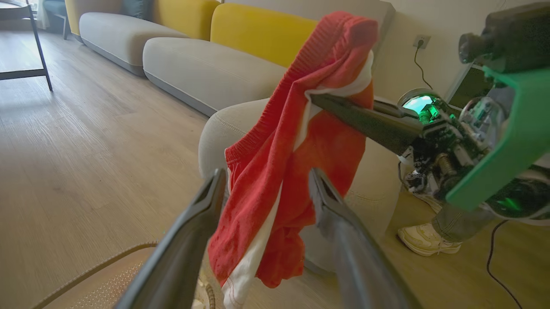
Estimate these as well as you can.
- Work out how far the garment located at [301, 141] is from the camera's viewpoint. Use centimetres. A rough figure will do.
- 15 cm
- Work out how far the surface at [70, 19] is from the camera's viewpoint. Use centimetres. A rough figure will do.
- 212 cm
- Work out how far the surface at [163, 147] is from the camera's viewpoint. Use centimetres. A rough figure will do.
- 99 cm
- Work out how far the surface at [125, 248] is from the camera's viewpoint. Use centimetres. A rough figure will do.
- 57 cm
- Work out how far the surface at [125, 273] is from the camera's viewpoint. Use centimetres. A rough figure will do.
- 43 cm
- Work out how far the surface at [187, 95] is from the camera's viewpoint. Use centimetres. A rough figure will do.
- 130 cm
